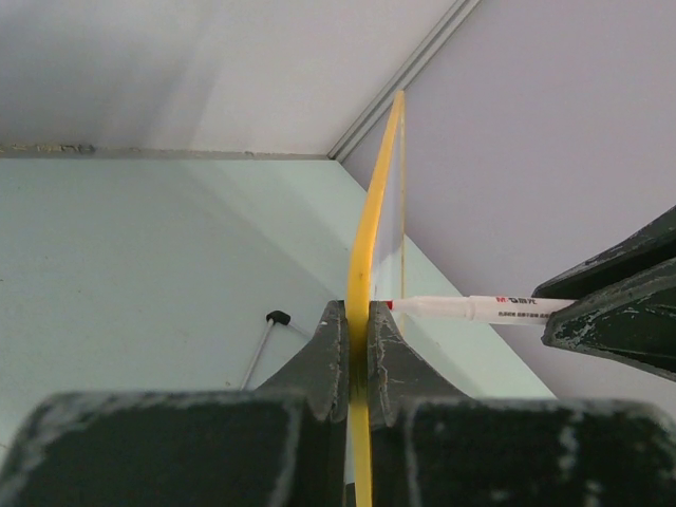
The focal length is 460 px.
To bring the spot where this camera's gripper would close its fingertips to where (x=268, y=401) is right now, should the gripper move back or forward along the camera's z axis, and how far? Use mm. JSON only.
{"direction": "back", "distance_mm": 114}

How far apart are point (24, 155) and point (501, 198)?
70.5cm

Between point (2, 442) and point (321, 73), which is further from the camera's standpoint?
point (321, 73)

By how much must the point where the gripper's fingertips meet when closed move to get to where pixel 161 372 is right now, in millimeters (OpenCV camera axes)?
(-133, 65, 180)

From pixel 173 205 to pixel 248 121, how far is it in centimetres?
20.7

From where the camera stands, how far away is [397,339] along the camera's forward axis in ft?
0.350

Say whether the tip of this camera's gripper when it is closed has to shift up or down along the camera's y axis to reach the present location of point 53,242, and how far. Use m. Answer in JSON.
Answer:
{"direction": "up", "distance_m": 0.027}

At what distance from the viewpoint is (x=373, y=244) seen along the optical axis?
139 mm

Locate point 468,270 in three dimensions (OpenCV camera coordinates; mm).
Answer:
(255, 34, 872)

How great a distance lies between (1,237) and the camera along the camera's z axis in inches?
12.99

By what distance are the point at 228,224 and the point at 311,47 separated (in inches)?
10.23

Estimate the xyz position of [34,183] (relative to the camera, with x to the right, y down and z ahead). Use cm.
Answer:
(-24.6, -5.7, 38.3)

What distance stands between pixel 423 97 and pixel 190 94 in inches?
18.79

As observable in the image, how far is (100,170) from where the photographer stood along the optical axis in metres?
0.446

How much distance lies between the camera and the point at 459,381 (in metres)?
0.600

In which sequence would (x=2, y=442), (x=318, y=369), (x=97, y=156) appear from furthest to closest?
(x=97, y=156), (x=2, y=442), (x=318, y=369)

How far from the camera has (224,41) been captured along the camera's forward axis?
0.482 metres

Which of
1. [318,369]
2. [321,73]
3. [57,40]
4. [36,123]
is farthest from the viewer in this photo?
[321,73]

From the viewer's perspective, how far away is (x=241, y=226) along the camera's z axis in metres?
0.528

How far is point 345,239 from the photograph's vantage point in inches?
27.03

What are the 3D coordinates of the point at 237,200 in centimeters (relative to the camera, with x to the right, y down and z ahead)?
(-12.2, -6.5, 56.4)

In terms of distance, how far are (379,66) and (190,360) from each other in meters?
0.602

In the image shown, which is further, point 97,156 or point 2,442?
point 97,156

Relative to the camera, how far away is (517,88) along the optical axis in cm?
77.6

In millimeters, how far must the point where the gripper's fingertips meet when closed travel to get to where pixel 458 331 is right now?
609

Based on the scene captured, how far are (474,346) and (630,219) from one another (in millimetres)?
347

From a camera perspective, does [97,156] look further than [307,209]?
No
